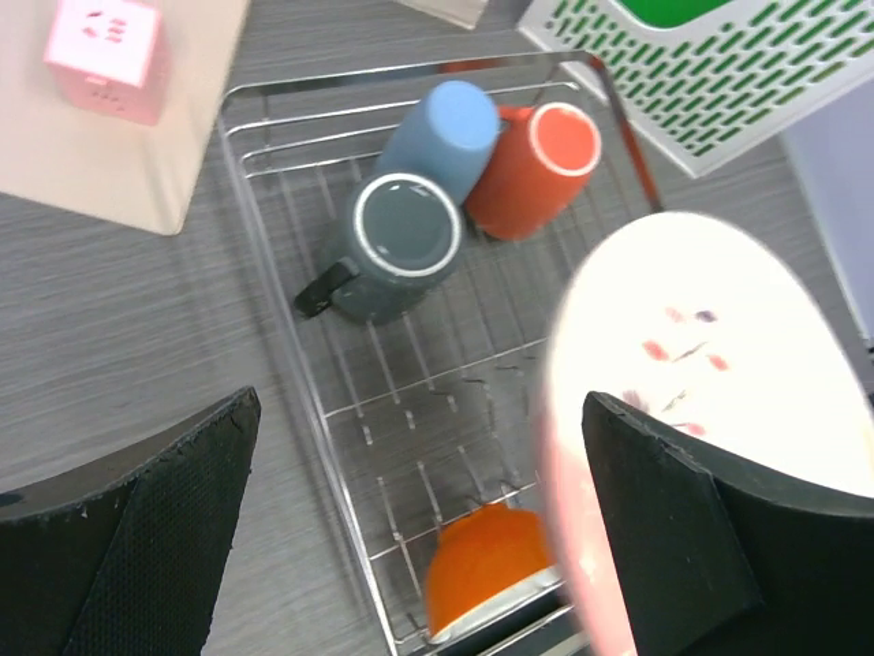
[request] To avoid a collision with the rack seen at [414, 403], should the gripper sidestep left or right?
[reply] Right
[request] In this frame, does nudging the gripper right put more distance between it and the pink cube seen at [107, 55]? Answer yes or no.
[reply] Yes
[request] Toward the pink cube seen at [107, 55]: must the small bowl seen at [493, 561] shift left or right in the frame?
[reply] Left
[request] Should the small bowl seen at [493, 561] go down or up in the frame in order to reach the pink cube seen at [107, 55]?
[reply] Up
